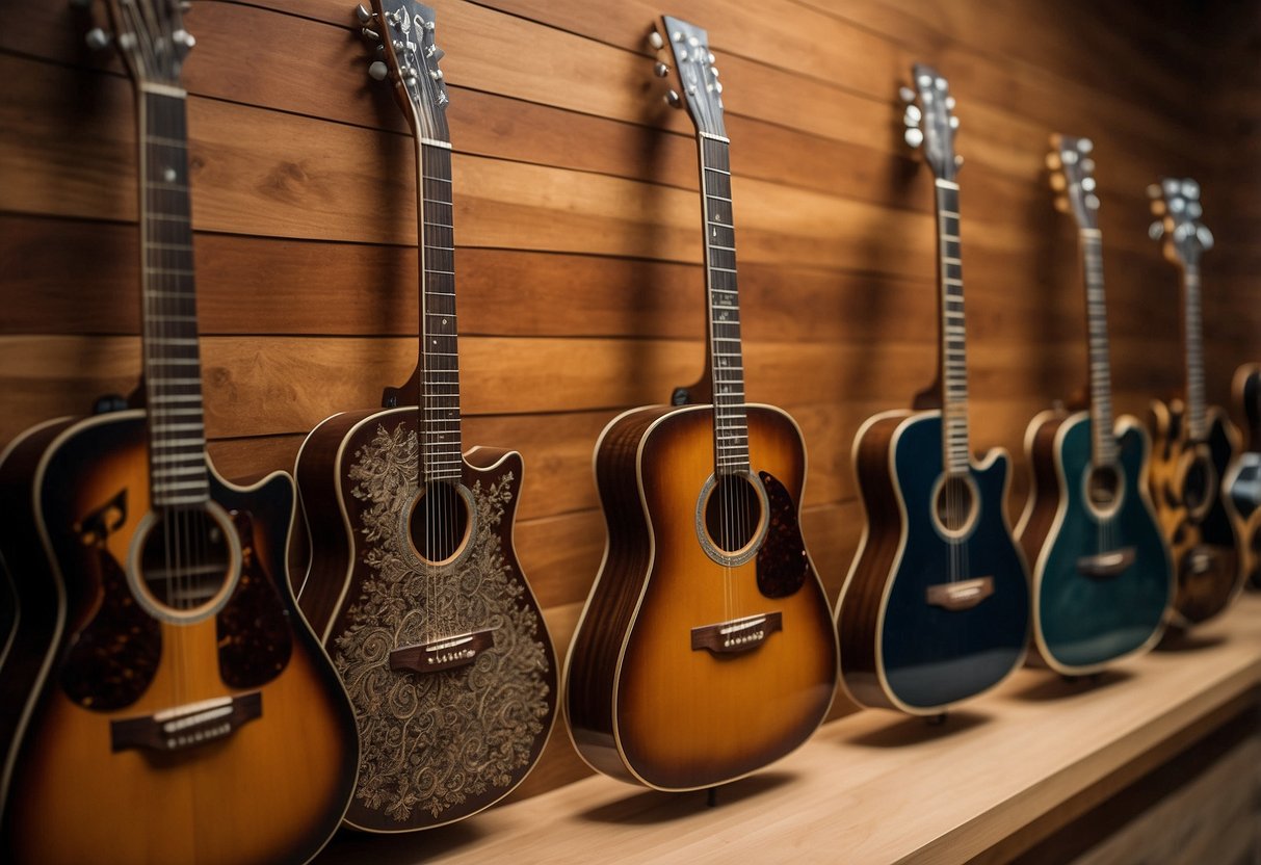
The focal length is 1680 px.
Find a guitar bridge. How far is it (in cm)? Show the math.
Location: (185, 724)
Edges: (110, 741), (261, 708)
Size in pixels = √((261 - 110)² + (741 - 708)²) = 155 px
True size ≈ 16.7 cm
Distance = focal length · true size / size in pixels = 1680 · 16.7 / 155 = 181.0 cm
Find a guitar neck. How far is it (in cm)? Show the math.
Location: (167, 304)
Edges: (157, 84), (179, 504)
Size in pixels = √((179 - 157)² + (504 - 84)²) = 421 px
True size ≈ 45.6 cm
Distance = focal length · true size / size in pixels = 1680 · 45.6 / 421 = 182.0 cm
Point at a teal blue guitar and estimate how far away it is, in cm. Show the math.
Location: (933, 507)
Edges: (927, 714), (937, 73)
Size in pixels = √((937 - 927)² + (714 - 73)²) = 641 px
True size ≈ 99.1 cm
Distance = focal length · true size / size in pixels = 1680 · 99.1 / 641 = 259.7 cm
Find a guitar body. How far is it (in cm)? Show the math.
Location: (420, 604)
Edges: (374, 411), (466, 816)
Size in pixels = √((466 - 374)² + (816 - 411)²) = 415 px
True size ≈ 50.0 cm
Distance = focal length · true size / size in pixels = 1680 · 50.0 / 415 = 202.4 cm
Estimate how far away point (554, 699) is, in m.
2.19
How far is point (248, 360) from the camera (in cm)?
205.0
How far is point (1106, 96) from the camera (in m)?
3.54
